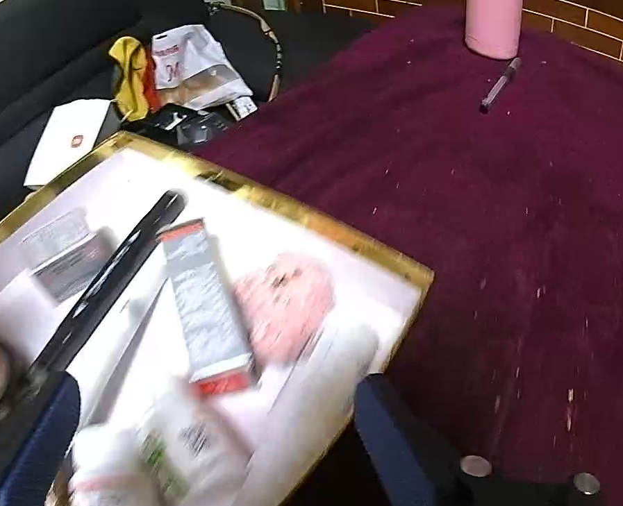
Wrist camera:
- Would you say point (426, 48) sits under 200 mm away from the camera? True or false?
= False.
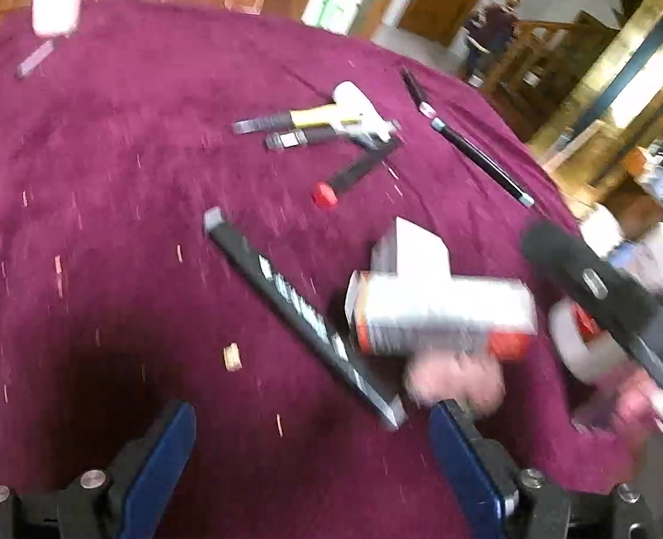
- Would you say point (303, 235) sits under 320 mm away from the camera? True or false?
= True.
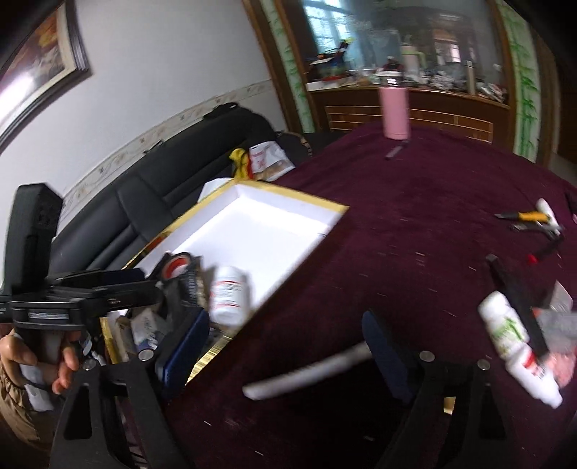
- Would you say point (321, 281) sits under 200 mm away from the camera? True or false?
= False.
